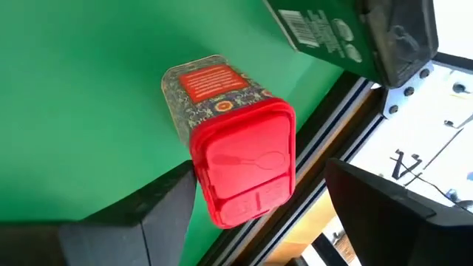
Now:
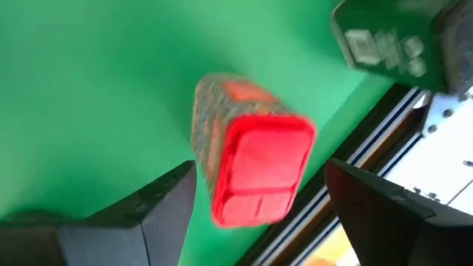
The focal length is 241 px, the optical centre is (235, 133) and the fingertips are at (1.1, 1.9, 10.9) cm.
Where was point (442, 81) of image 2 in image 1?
[380, 72]
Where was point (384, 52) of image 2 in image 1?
[320, 33]
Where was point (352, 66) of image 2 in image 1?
[296, 47]
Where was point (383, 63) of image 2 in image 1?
[323, 44]
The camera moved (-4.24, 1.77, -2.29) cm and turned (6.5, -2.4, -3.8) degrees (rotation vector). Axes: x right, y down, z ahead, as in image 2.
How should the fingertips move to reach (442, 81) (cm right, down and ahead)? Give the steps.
In image 1: (380, 72)
Lens distortion: small
Without the rotation = (380, 72) rotated by (-6.5, 2.4, 3.8) degrees = (394, 109)
Shift in x = 394 - 442 = -48 px
Pixels from centre = 394 - 235 = 159 px
Depth = (focal length * move right - pixels from centre * move ahead) / shift = (241 * (-4.24) - 159 * (-2.29)) / (-48) = (-1021.84 - (-364.11)) / (-48) = -657.73 / (-48) = 13.7 cm
Right of the camera = (x - centre x) * depth / focal length = (442 - 235) * 13.7 / 241 = 11.8 cm
Down from the camera = (y - centre y) * depth / focal length = (81 - 133) * 13.7 / 241 = -3.0 cm
Offset = (right, down, depth) - fingertips = (11.8, -3.0, 13.7) - (1.1, 1.9, 10.9) = (10.7, -4.9, 2.8) cm
Is that point where the fingertips would close? no
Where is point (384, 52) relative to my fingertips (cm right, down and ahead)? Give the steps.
In image 1: (320, 33)
Lens distortion: small
Without the rotation = (320, 33) rotated by (-6.5, 2.4, 3.8) degrees = (333, 68)
Shift in x = 333 - 384 = -51 px
Pixels from centre = 333 - 235 = 98 px
Depth = (focal length * move right - pixels from centre * move ahead) / shift = (241 * (-4.24) - 98 * (-2.29)) / (-51) = (-1021.84 - (-224.42)) / (-51) = -797.42 / (-51) = 15.6 cm
Right of the camera: about 9.8 cm
Down from the camera: about -5.4 cm
Offset = (right, down, depth) - fingertips = (9.8, -5.4, 15.6) - (1.1, 1.9, 10.9) = (8.7, -7.3, 4.7) cm
Is that point where the fingertips would close? no
